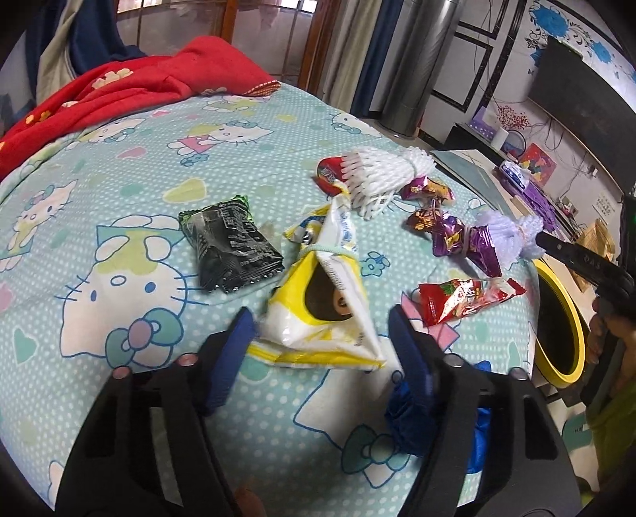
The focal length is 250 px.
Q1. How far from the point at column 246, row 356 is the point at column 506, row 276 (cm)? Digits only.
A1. 24.2

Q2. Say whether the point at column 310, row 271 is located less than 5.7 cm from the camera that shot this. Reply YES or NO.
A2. NO

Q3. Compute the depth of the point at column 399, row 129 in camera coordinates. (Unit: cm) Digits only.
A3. 209.4

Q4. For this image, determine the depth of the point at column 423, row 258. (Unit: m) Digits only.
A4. 0.188

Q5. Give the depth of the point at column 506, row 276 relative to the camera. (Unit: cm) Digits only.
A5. 19.3

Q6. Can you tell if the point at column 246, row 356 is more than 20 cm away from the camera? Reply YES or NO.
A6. NO

